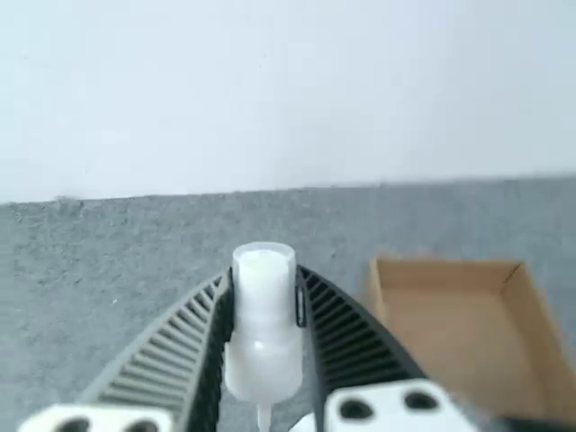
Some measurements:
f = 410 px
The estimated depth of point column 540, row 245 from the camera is 0.509 m.
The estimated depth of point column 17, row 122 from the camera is 0.454 m.
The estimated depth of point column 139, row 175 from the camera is 0.520 m.
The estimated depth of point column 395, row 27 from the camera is 0.419 m.
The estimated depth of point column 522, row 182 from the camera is 0.598 m.
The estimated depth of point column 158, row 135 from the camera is 0.482 m.
